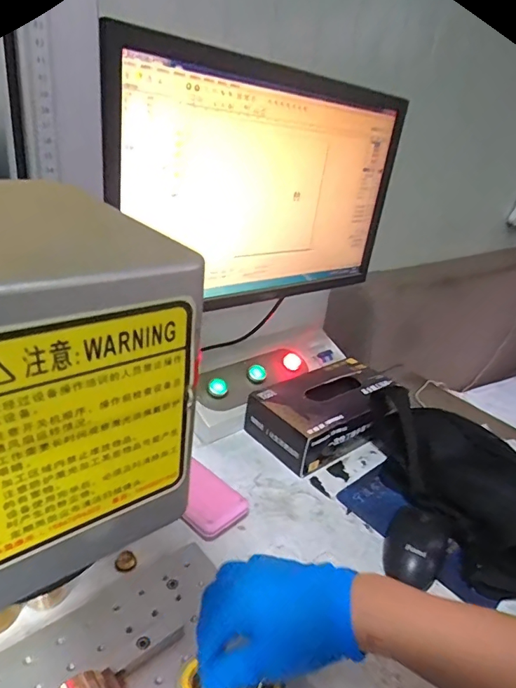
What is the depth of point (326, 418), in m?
0.646
